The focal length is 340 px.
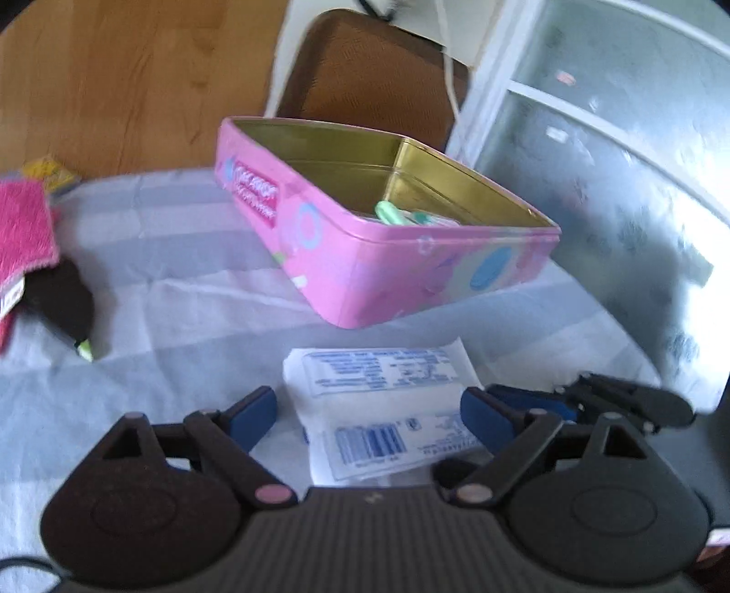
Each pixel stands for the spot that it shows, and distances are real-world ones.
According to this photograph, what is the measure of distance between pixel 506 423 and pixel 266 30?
50.4 cm

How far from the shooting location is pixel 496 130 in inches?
22.20

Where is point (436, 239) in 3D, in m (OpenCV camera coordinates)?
(0.036, -0.043, 0.196)

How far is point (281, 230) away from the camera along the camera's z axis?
0.227 metres

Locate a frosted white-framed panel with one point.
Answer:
(616, 183)

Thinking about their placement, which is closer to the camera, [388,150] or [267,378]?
[267,378]

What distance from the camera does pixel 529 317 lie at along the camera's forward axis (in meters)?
0.290

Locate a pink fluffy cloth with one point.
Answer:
(23,228)

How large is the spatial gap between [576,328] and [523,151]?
1.292ft

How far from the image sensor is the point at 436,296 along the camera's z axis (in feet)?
0.801

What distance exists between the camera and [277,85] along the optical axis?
38.7cm

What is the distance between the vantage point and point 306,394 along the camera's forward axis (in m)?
0.157

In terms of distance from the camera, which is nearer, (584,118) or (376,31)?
(376,31)

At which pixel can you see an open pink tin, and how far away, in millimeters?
(365, 256), 176 millimeters

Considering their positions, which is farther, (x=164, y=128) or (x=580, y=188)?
(x=580, y=188)

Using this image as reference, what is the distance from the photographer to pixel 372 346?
203 millimetres

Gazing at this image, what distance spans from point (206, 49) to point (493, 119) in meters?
0.509

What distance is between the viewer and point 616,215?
43.3 cm

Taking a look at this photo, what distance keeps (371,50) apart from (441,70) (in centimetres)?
15.3

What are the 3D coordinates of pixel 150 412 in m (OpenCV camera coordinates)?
(-0.101, 0.045, 0.123)
